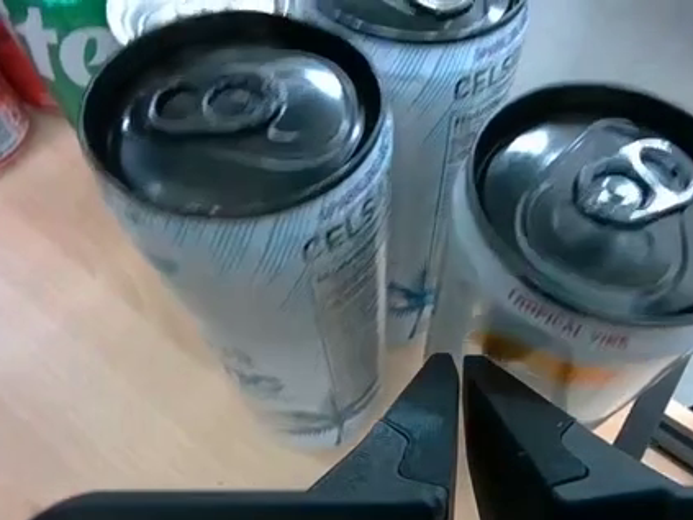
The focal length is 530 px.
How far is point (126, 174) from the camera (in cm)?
8.8
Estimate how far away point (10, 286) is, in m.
0.24
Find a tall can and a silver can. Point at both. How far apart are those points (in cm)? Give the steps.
Tall can: pixel (238, 128), depth ~ 9.3 cm
Silver can: pixel (439, 46), depth ~ 11.2 cm
Gap across the image ~ 4.3 cm
Depth gap = 11.2 - 9.3 = 1.9 cm
Distance = sqrt(gap across the image**2 + depth gap**2) = sqrt(4.3**2 + 1.9**2) = 4.7 cm
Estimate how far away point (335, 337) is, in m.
0.13
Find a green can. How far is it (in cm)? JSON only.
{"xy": [71, 43], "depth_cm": 19.3}
